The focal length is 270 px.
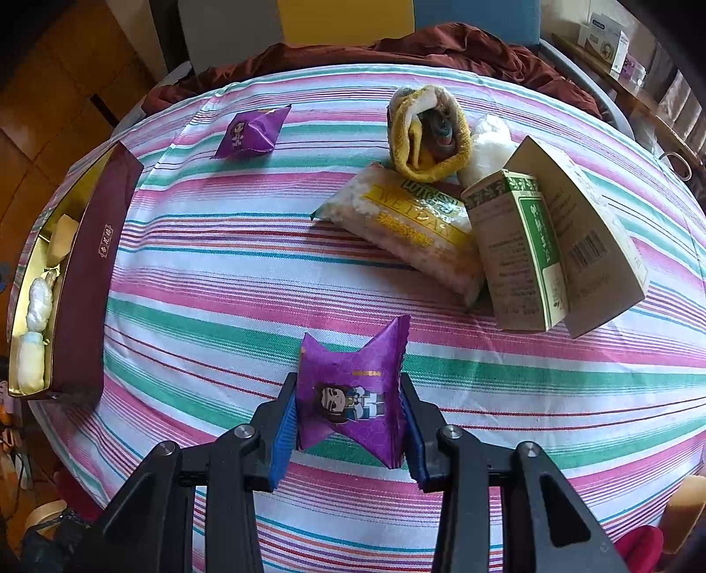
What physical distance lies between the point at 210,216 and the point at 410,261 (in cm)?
14.8

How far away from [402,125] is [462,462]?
15.2 centimetres

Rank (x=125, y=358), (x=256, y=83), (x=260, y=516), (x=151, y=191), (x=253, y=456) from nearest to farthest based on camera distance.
(x=253, y=456) → (x=260, y=516) → (x=125, y=358) → (x=151, y=191) → (x=256, y=83)

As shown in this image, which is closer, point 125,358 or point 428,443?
point 428,443

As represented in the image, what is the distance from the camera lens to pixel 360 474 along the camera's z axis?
114mm

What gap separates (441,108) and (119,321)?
0.268m

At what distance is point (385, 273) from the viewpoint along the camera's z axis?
0.145 meters

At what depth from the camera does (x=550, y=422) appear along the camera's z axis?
4.22 inches

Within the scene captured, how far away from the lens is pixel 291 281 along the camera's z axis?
15.1cm

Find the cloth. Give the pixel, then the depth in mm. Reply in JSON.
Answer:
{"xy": [212, 273], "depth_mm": 160}

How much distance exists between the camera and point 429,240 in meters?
0.127

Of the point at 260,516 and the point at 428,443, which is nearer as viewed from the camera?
the point at 428,443

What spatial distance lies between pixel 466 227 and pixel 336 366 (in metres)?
0.097

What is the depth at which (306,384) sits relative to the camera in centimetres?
9.9

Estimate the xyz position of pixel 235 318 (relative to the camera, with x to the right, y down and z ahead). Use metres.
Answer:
(-0.065, 0.006, 0.148)

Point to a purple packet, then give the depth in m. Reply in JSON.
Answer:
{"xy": [351, 390], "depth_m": 0.094}

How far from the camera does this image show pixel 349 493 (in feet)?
0.366

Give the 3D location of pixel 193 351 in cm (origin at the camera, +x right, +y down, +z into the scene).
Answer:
(-9.3, 2.7, 14.5)

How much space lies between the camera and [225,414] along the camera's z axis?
13.1 centimetres
